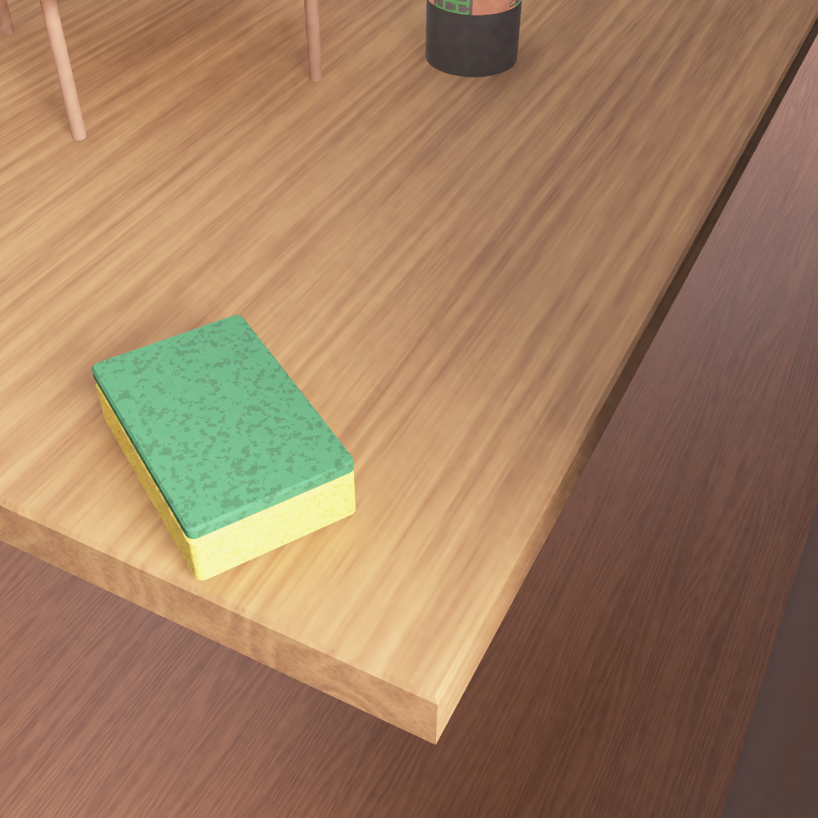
The distance from the camera to pixel 220,562 is 38 cm.
The straight-line distance between pixel 722,159 and the sponge at 224,444 is 36 cm.
Between pixel 674,541 and the sponge at 224,444, the nearer to the camera turns out to be the sponge at 224,444.
From the lens, pixel 237,399 is about 41 cm away.
The depth of pixel 722,159 is 60 cm.
